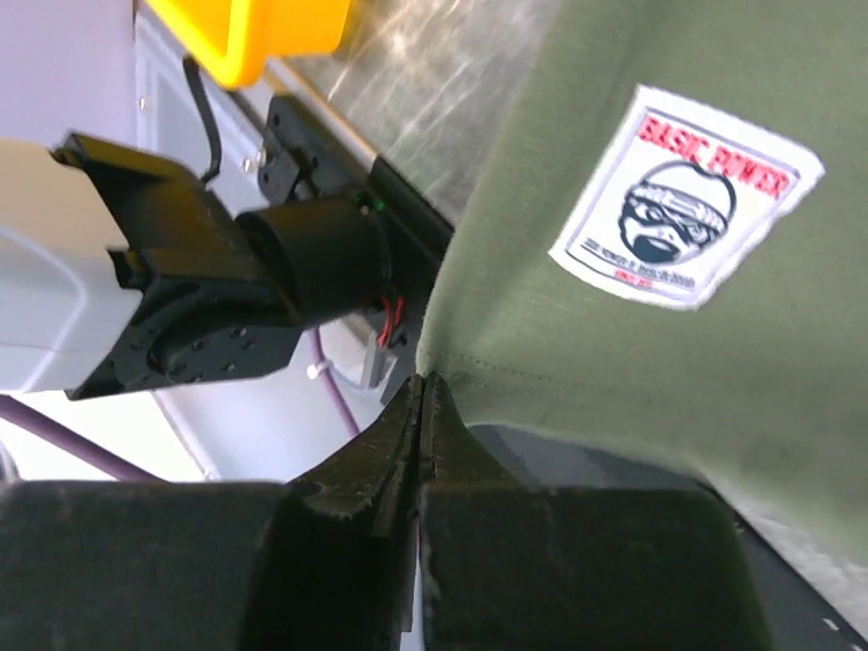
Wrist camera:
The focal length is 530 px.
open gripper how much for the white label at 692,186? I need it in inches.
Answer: around 2.1 inches
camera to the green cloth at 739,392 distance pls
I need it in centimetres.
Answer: around 18.0 centimetres
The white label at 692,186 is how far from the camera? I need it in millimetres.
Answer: around 164 millimetres
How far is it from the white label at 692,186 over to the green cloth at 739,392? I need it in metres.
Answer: around 0.072 metres
